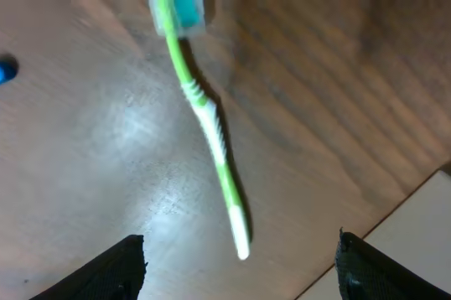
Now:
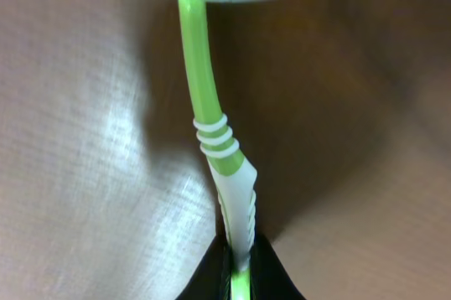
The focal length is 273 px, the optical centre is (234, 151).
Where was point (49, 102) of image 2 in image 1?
[83, 100]
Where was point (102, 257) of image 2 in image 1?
[94, 189]
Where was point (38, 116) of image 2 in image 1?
[77, 106]
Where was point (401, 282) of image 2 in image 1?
[267, 224]
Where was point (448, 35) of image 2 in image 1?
[260, 89]
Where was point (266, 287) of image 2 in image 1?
on the gripper
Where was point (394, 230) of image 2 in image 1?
[256, 186]
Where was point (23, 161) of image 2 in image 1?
[64, 128]
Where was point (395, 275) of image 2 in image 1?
[262, 218]
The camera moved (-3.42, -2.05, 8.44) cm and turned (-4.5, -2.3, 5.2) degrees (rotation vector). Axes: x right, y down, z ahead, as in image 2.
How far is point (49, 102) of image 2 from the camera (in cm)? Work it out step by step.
In image 1: (83, 100)
Lens distortion: small
Corrected for the turn = (83, 100) rotated by (4.5, 2.3, -5.2) degrees = (90, 92)
Disparity in x = 90 - 49 = 41 px
Pixels from centre = 90 - 234 = -144 px
Depth = (focal length * move right - pixels from centre * move ahead) / disparity = (273 * (-3.42) - (-144) * 8.44) / 41 = (-933.66 - (-1215.36)) / 41 = 281.7 / 41 = 6.9 cm
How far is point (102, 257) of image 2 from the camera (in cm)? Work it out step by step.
In image 1: (94, 189)
Lens distortion: small
Corrected for the turn = (94, 189) rotated by (4.5, 2.3, -5.2) degrees = (112, 178)
Disparity in y = 178 - 257 = -79 px
Pixels from centre = 178 - 151 = 27 px
Depth = (focal length * move down - pixels from centre * move ahead) / disparity = (273 * (-2.05) - 27 * 8.44) / (-79) = (-559.65 - 227.88) / (-79) = -787.53 / (-79) = 10.0 cm
